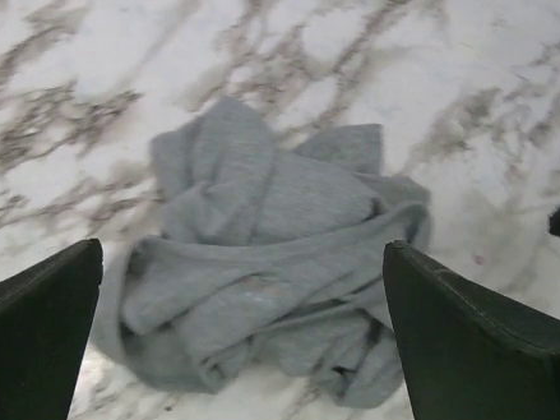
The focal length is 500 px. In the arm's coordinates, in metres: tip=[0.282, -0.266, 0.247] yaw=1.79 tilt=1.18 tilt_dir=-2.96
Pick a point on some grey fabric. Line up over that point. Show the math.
Grey fabric: at (260, 270)
Going straight down, the gripper lands at: (232, 300)
Offset right in the image ≈ 0.017 m
Offset up in the image ≈ 0.018 m
Image right, in the arm's axes = (cos(yaw), sin(yaw)) = (cos(1.79), sin(1.79)) = (-0.217, 0.976)
Image up, in the arm's axes = (-sin(yaw), cos(yaw)) = (-0.976, -0.217)
Move = offset right × image right + offset up × image up = 0.017 × (-0.217, 0.976) + 0.018 × (-0.976, -0.217) = (-0.021, 0.013) m
Goal = tip + move = (0.282, -0.266) + (-0.021, 0.013) = (0.261, -0.253) m
Length of the move = √((-0.021)² + 0.013²) = 0.025 m
Lined up before the move (within 0.02 m)? 0.025 ≥ 0.02, so no
